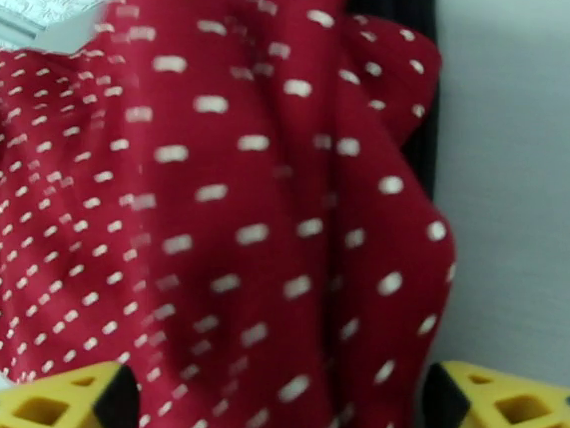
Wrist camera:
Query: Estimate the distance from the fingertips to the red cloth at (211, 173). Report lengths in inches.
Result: 2.2 inches.
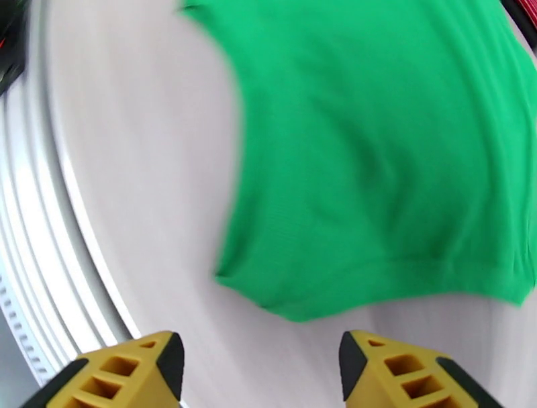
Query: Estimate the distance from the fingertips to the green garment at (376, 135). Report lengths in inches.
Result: 4.8 inches.
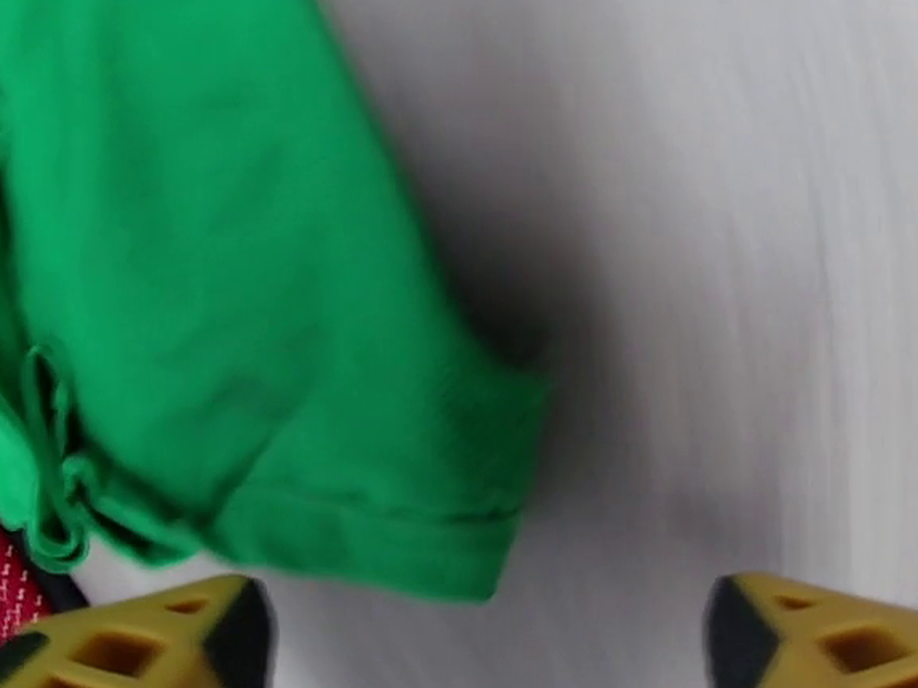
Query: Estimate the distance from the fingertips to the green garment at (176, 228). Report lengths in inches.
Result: 4.5 inches.
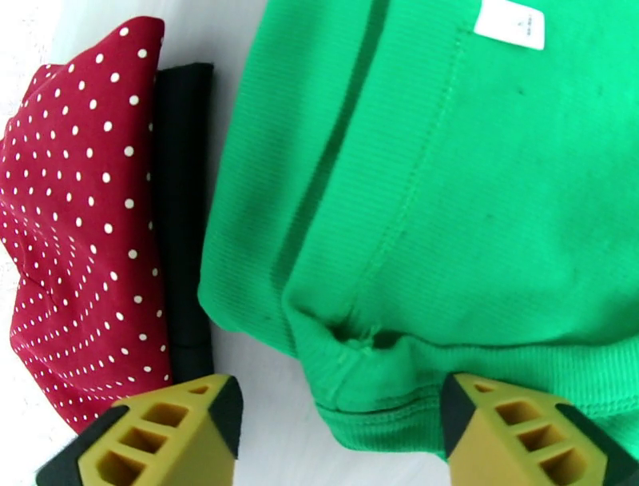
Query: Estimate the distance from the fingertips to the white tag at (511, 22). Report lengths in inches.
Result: 4.6 inches.
